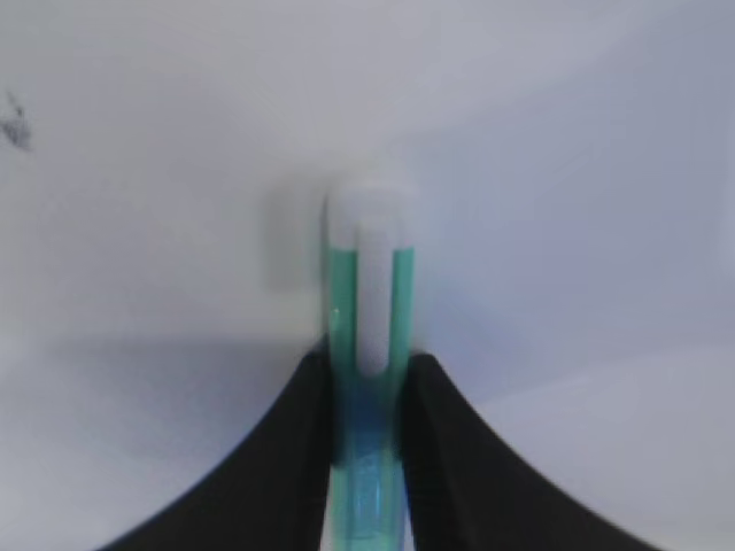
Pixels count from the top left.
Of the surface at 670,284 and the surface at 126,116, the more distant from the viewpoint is the surface at 670,284.
